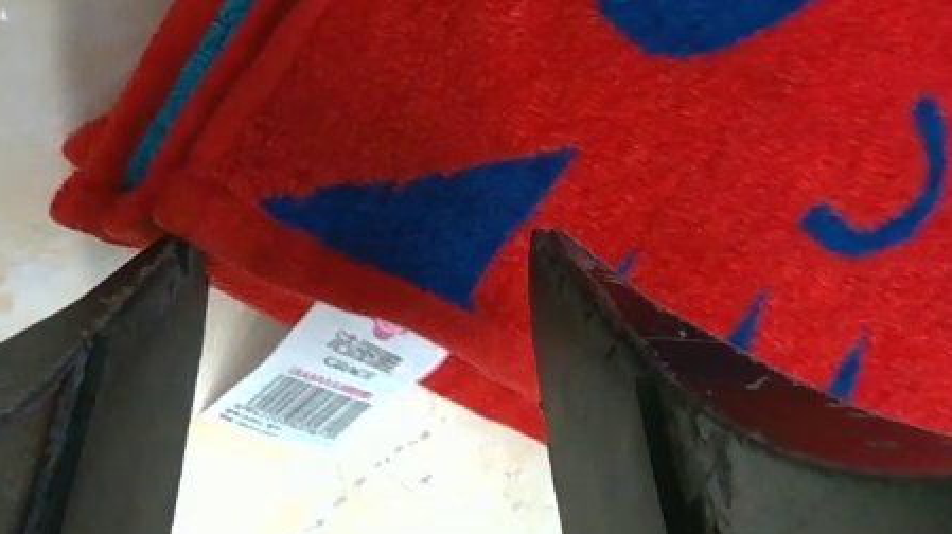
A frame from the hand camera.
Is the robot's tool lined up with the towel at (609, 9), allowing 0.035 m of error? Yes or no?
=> no
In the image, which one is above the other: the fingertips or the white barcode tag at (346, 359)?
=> The fingertips appear above the white barcode tag at (346, 359) in the image.
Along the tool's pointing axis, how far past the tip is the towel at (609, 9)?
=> 4.3 cm along the approach axis.
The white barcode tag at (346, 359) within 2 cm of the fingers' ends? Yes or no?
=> no
